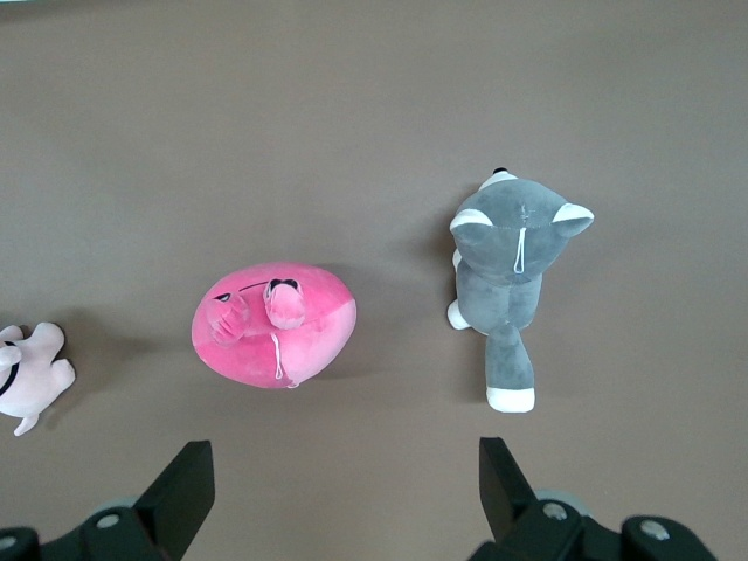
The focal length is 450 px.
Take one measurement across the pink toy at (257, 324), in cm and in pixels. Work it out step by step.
Actual size ~ 17.9 cm
Edge pixels: (192, 324), (353, 324)
Apparent size = 353 - 192 = 161 px
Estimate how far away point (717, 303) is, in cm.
59.6
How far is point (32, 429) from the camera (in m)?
0.629
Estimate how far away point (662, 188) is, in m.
0.590
